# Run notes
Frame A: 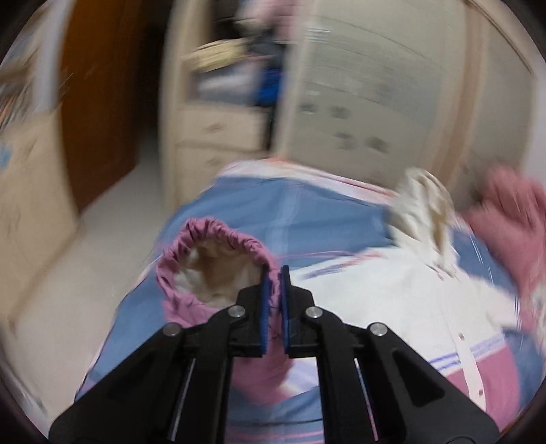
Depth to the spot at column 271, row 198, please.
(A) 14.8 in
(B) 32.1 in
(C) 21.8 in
C
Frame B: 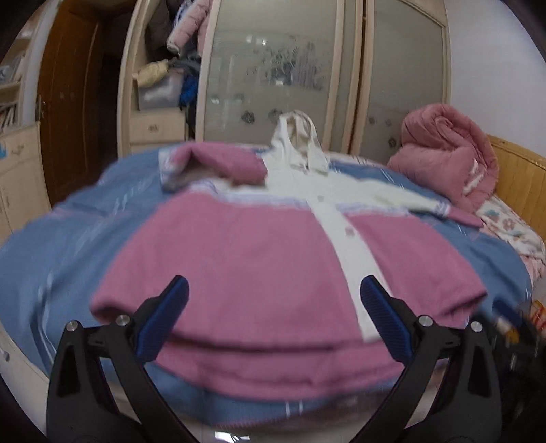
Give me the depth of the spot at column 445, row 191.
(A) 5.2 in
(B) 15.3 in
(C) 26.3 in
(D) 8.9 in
C
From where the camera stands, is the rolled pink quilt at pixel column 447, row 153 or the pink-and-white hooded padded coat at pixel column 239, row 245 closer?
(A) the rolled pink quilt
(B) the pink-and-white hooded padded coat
B
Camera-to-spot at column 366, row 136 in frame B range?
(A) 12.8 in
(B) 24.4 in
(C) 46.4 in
C
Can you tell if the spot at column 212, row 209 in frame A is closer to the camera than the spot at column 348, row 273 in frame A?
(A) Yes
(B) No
B
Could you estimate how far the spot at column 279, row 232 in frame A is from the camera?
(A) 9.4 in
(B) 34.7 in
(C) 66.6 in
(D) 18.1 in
D
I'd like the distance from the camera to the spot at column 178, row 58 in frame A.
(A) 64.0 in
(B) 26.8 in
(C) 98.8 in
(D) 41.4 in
B
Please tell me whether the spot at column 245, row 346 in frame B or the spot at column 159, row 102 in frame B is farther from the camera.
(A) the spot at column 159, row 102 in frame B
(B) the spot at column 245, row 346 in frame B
A
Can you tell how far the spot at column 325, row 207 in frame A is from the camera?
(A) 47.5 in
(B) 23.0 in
B
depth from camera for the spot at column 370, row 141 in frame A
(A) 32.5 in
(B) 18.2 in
A
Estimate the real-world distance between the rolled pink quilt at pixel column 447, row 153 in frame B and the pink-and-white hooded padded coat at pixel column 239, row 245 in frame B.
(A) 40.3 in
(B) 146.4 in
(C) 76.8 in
A
